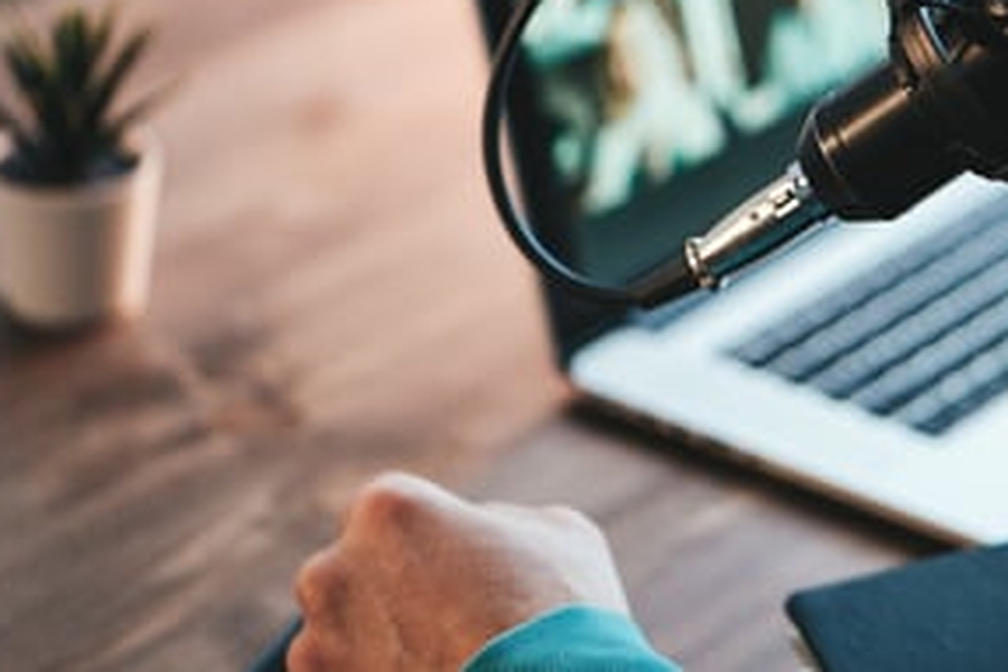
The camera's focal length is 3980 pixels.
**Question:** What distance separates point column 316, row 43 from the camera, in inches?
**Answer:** 71.2

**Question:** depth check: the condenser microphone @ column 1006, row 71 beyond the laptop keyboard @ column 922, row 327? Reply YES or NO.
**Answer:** NO

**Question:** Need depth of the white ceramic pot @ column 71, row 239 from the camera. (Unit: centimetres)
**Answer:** 156.9

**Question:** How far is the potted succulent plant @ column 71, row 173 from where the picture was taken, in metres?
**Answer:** 1.574

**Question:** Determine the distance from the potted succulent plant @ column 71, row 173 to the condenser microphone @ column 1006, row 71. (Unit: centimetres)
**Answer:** 53.6

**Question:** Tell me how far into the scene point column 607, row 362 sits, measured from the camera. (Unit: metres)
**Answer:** 1.513

